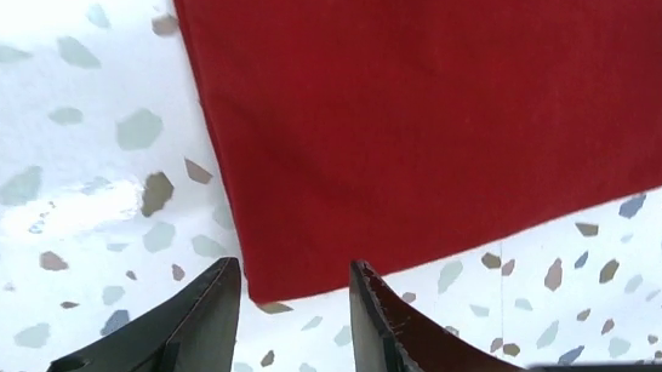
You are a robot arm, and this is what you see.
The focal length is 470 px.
Q1. Distance the end effector must still advance to draw even with the red cloth seen at 437,75?
A1. 9.0 cm

Q2. Sideways adjustment for the red cloth seen at 437,75?
A2. right: 5.9 cm

